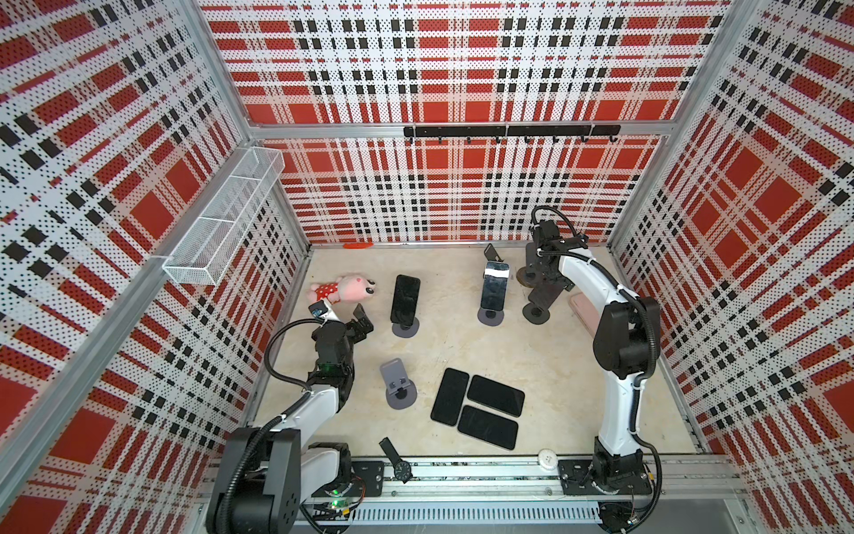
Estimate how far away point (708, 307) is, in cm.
83.0
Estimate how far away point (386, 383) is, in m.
0.82
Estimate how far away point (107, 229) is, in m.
0.55
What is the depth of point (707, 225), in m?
0.81
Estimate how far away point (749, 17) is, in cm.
70.8
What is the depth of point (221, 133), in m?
0.83
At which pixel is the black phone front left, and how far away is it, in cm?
(452, 386), 88.3 cm
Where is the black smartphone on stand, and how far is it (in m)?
(499, 430), 0.819 m
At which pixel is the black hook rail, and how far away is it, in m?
(525, 131), 0.893 m
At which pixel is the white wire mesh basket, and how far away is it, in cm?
(202, 256), 69.3 cm
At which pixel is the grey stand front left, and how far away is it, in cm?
(400, 394), 87.3 cm
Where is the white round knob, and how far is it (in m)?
(548, 459), 0.766 m
